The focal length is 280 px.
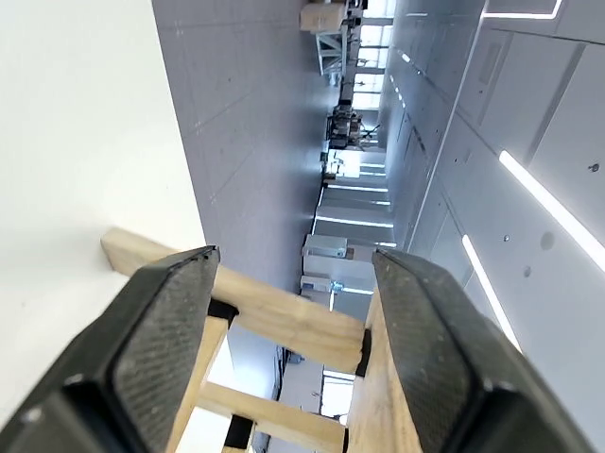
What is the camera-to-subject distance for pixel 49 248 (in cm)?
19.3

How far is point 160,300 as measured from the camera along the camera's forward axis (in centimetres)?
6.3

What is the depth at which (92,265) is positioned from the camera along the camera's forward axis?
229mm

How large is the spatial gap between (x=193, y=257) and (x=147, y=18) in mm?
287

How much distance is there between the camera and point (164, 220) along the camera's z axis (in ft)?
1.036

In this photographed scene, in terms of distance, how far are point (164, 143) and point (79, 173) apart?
107 mm

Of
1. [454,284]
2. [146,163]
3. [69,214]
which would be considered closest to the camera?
[454,284]

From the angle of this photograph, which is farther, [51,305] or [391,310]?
[51,305]

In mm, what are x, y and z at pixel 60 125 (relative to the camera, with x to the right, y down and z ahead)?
(-162, -78, 191)

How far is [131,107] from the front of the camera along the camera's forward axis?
250 millimetres

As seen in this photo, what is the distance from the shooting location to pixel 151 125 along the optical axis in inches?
10.93

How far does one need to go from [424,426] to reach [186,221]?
1.137 ft

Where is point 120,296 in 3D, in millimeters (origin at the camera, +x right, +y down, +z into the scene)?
(-40, 12, 64)

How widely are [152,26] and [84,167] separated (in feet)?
0.500

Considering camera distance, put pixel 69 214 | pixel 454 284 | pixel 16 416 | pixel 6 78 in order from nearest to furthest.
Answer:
pixel 16 416 → pixel 454 284 → pixel 6 78 → pixel 69 214

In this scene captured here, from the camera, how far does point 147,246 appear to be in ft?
0.748

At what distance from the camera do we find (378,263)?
93 mm

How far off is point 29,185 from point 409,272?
22.5cm

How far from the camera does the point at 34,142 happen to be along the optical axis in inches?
6.91

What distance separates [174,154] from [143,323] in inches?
11.95

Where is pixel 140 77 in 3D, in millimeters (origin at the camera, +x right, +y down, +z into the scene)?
(-145, -146, 255)

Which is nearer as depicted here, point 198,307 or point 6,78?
point 198,307

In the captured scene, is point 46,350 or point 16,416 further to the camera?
point 46,350
